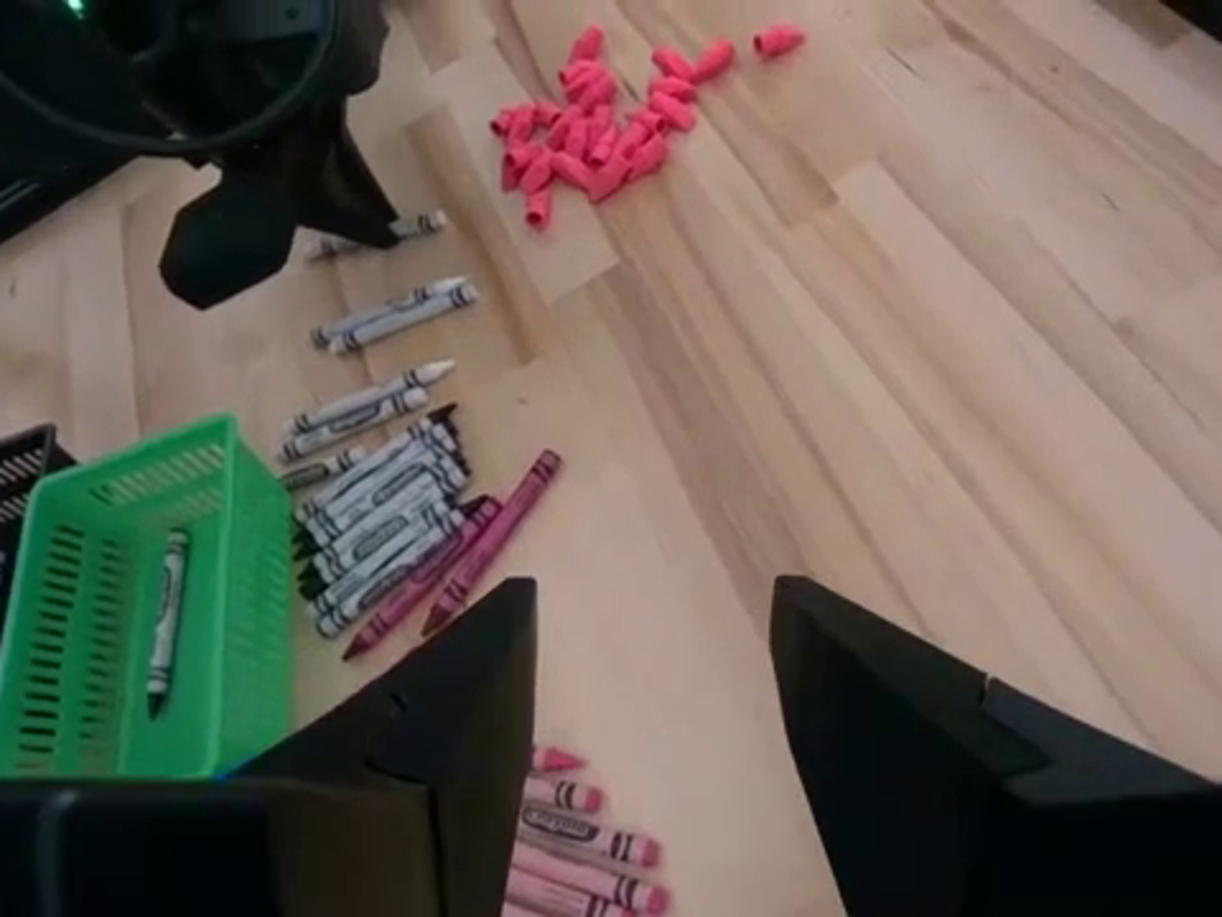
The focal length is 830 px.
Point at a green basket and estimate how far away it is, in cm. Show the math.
Position in the image: (187, 482)
Opposite edges: (10, 594), (288, 598)
Apparent size = √((288 - 10)² + (598 - 594)²) = 278 px
Physical size ≈ 11.7 cm
Distance = focal length · physical size / apparent size = 830 · 11.7 / 278 = 34.9 cm
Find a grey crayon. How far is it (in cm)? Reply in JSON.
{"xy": [451, 301], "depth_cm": 40.7}
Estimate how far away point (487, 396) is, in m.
0.382
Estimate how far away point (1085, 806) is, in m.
0.052
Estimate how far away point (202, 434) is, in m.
0.356
